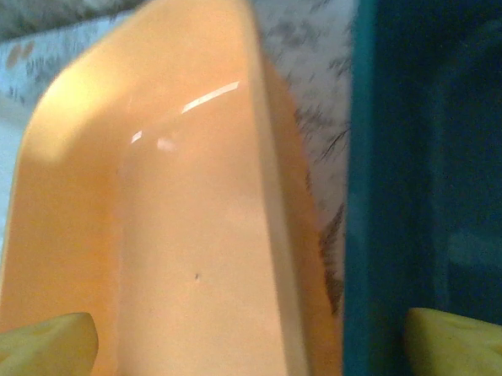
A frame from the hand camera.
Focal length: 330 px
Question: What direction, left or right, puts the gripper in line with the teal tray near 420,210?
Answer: right

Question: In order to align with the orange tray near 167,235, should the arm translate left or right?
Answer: left

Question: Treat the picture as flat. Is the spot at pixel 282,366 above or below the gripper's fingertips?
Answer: below

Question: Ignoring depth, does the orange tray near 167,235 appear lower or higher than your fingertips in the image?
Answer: higher

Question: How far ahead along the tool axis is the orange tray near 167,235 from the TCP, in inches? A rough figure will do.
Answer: 4

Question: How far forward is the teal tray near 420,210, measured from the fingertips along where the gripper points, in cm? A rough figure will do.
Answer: 4

